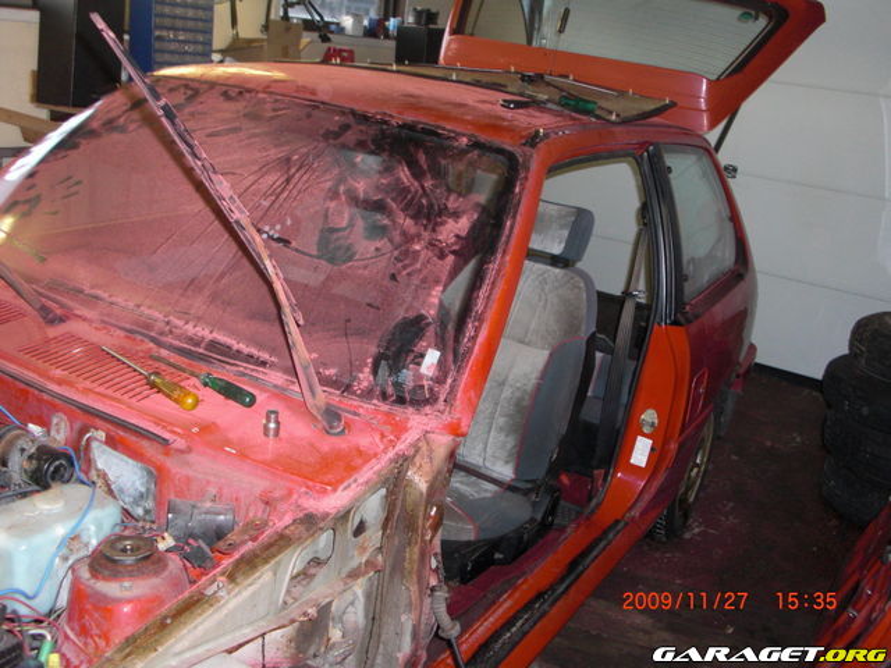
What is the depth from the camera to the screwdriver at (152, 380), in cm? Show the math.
Edges: (102, 345), (196, 408)
Physical size parallel to the image plane: about 18.3 cm
Size in the image = sqrt((196 - 102)^2 + (408 - 345)^2) = 113 px
Focal length: about 930 px
Distance = focal length * physical size / size in the image = 930 * 18.3 / 113 = 150.6 cm
